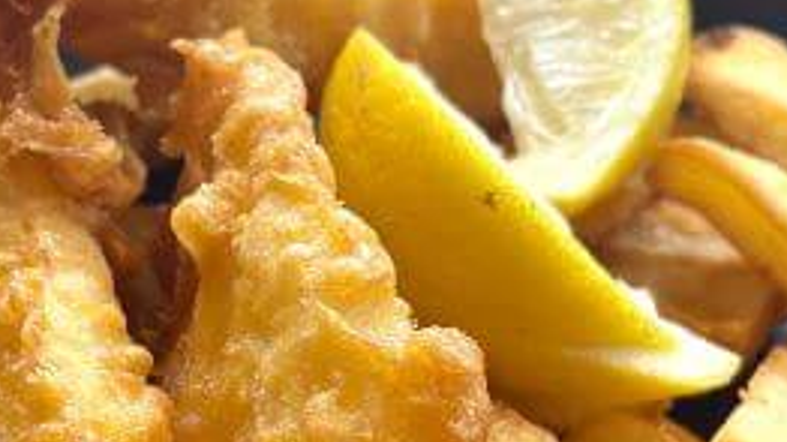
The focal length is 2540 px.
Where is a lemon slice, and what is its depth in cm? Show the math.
Location: (497, 251)
Opposite edges: (328, 82), (677, 398)
Apparent size = sqrt((677 - 328)^2 + (398 - 82)^2) = 471 px
True size ≈ 5.6 cm
Distance = focal length * true size / apparent size = 2540 * 5.6 / 471 = 30.2 cm
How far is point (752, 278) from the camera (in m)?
0.332
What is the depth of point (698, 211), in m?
0.337
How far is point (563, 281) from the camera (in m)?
0.300
